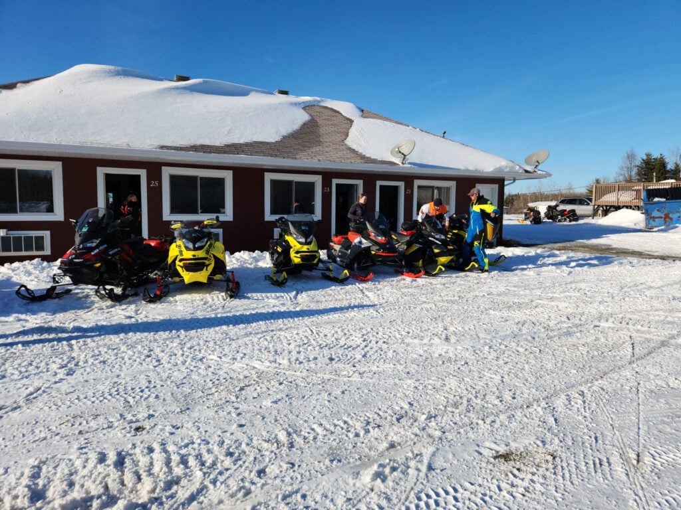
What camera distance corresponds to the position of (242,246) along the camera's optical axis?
10.5 metres

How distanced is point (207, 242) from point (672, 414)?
17.2ft

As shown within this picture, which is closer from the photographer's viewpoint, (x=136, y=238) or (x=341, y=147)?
(x=136, y=238)

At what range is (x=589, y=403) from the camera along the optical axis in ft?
9.49

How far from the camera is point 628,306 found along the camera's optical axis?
5.55 meters

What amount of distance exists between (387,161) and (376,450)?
10.2 meters

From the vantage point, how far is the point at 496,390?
308 cm

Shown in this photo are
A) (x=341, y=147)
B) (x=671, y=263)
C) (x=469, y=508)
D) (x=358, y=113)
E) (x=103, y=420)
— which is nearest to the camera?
(x=469, y=508)

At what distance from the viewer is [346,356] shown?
3.75 m

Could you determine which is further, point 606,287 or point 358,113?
point 358,113

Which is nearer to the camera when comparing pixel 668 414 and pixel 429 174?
pixel 668 414

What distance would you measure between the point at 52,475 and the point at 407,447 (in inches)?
72.4

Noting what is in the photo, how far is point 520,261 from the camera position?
9.48 m

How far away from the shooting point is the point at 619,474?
2.15 metres

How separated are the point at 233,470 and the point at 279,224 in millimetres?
5379

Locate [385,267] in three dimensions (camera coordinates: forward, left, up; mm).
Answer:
(8641, -925, -254)

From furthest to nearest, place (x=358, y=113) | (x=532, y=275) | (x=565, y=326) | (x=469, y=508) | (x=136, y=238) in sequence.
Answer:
(x=358, y=113)
(x=532, y=275)
(x=136, y=238)
(x=565, y=326)
(x=469, y=508)

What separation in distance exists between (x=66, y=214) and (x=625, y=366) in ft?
32.6

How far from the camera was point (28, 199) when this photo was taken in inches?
340

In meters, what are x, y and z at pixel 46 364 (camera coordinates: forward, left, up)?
(3.49, 2.45, -0.92)

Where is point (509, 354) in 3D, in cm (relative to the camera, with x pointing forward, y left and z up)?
(382, -154, -91)

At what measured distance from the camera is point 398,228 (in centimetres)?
1263

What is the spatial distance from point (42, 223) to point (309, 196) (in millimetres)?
6038
